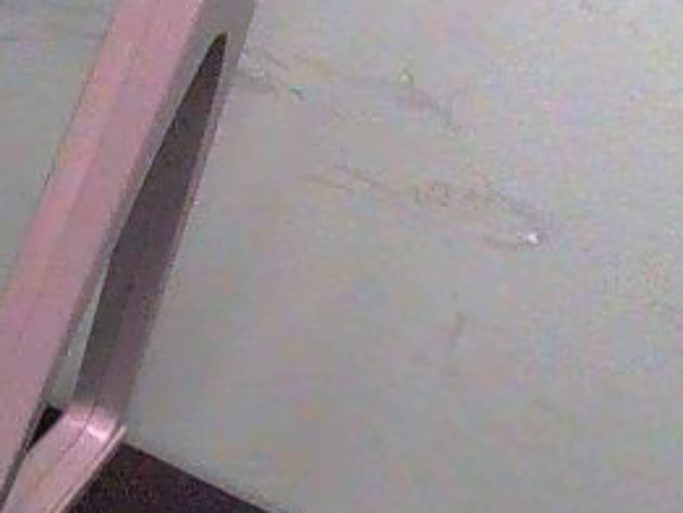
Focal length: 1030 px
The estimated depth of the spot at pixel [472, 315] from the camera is 40.7 cm.
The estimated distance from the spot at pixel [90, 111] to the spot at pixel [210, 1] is 4.1 cm.
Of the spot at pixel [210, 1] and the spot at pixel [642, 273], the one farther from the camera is the spot at pixel [642, 273].
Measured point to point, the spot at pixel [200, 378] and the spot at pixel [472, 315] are 11.2 cm apart.
